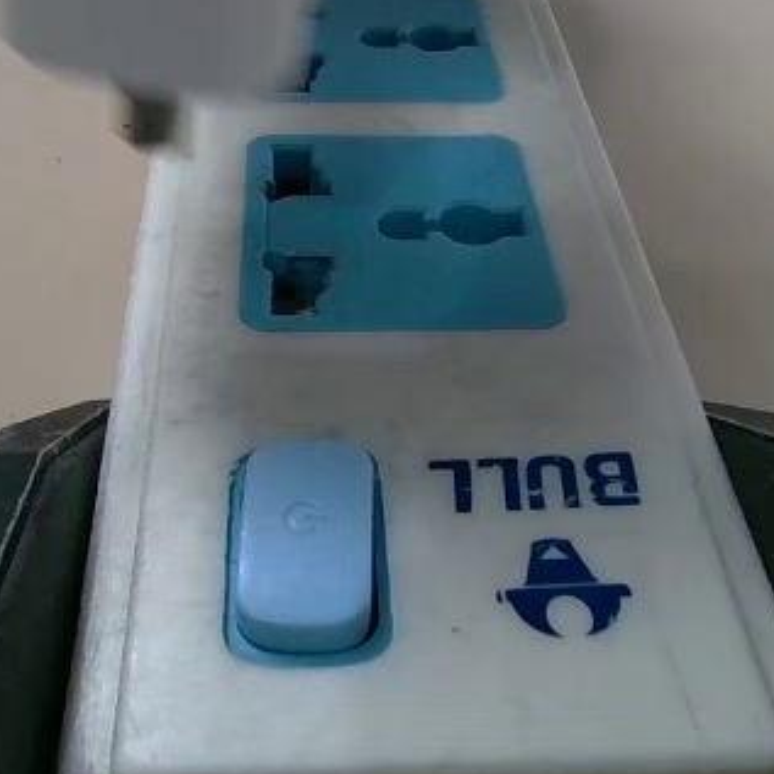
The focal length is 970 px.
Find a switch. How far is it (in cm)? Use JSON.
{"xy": [311, 491], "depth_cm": 7.3}
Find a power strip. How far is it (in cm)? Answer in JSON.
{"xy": [423, 582], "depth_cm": 7.2}
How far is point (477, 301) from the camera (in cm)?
9.0
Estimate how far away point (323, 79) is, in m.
0.115
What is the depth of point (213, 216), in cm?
9.8
